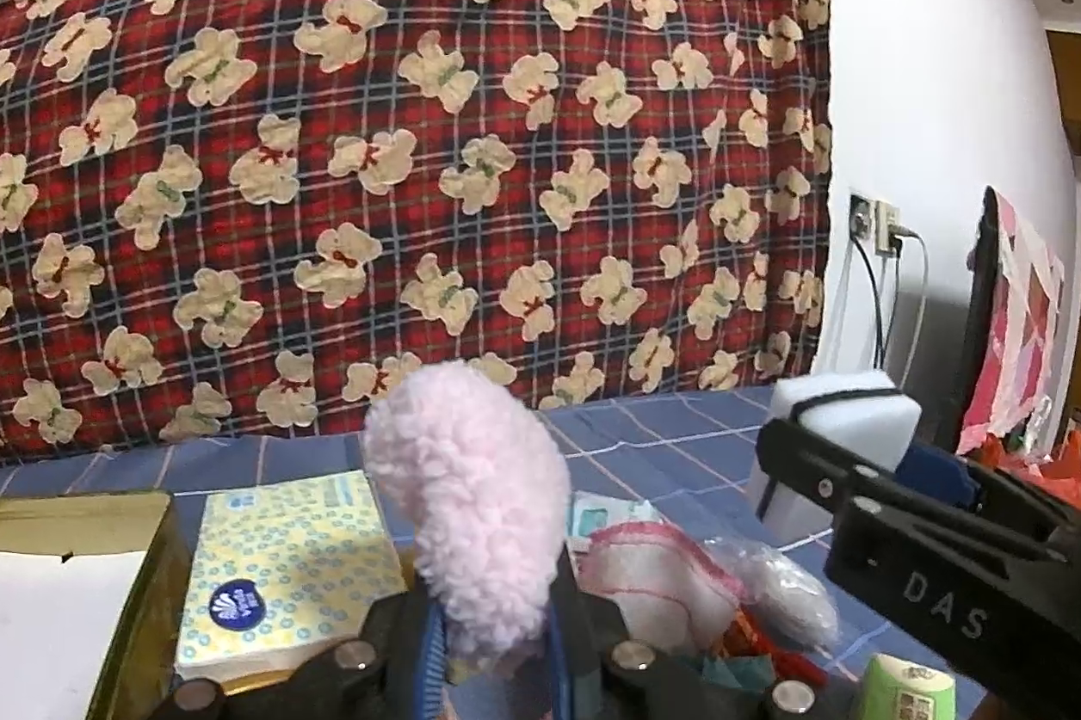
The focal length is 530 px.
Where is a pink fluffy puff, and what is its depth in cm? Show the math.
Location: (473, 469)
Opposite edges: (421, 369), (542, 629)
Apparent span = √((542 − 421)² + (629 − 369)²) = 287 px
Real span ≈ 5.8 cm
Distance from the camera = focal length × real span / apparent span = 530 × 5.8 / 287 = 10.7 cm
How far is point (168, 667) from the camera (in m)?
0.186
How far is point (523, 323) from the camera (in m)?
0.510
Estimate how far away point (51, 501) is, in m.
0.231
